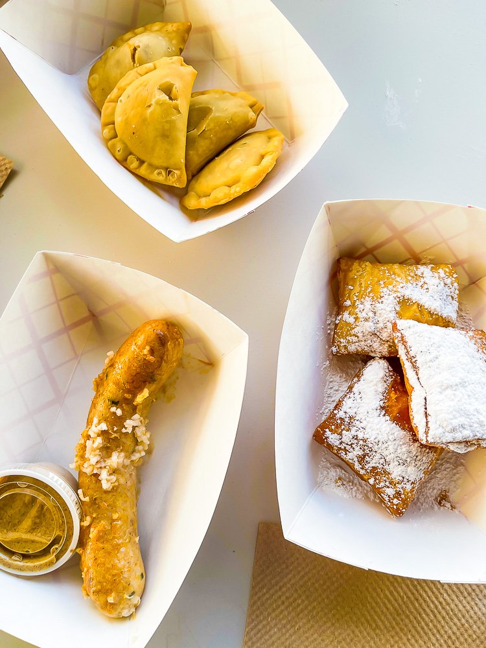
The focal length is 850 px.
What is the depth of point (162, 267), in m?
0.558
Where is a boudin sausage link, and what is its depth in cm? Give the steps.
Pixel: (118, 464)
Opposite edges: (100, 610), (142, 324)
Size in the image = √((142 - 100)² + (610 - 324)²) = 289 px
True size ≈ 16.8 cm
Distance = focal length × true size / size in the image = 850 × 16.8 / 289 = 49.4 cm
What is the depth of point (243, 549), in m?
0.545
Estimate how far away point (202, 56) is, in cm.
56.0
